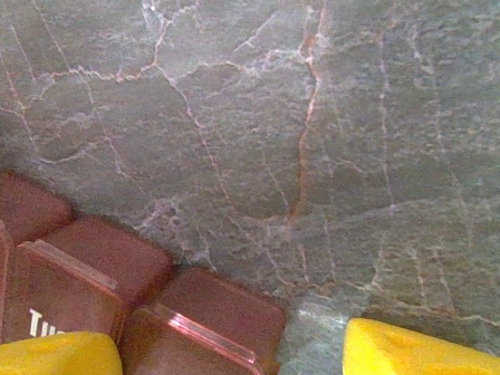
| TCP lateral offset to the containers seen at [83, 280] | Left by 2.8 centimeters |
